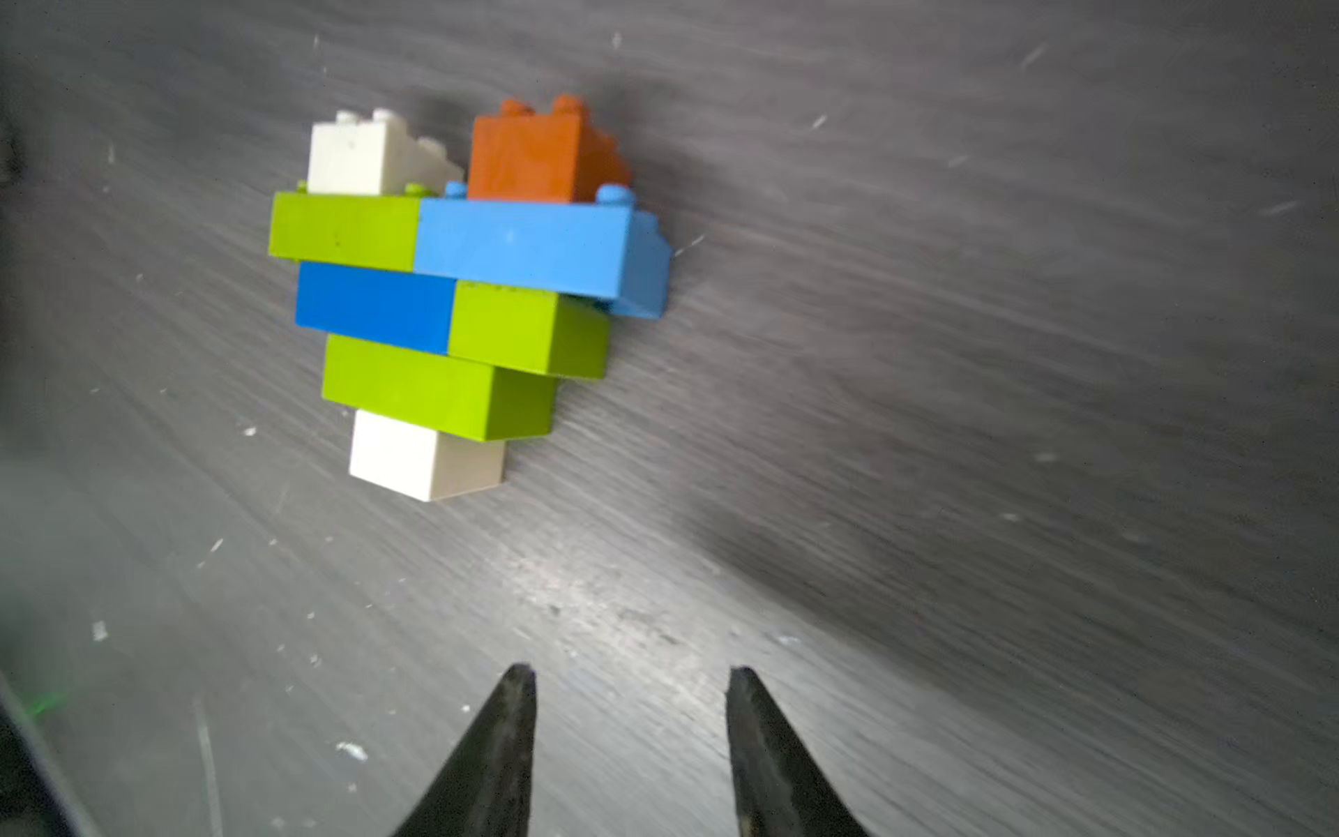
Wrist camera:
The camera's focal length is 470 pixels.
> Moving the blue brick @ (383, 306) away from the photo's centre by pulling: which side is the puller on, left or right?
left
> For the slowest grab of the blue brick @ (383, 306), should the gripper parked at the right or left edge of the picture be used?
right
